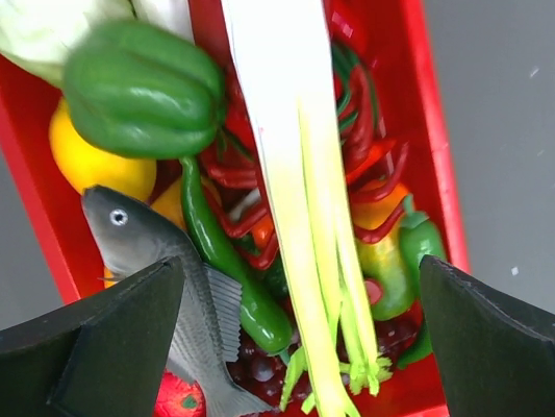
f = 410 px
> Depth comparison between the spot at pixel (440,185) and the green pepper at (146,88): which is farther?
the spot at pixel (440,185)
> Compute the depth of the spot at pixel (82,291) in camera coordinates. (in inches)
approximately 11.8 in
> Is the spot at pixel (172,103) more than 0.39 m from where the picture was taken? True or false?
false
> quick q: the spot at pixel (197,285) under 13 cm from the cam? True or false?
false
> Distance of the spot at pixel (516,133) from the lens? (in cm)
approximately 36.1 cm
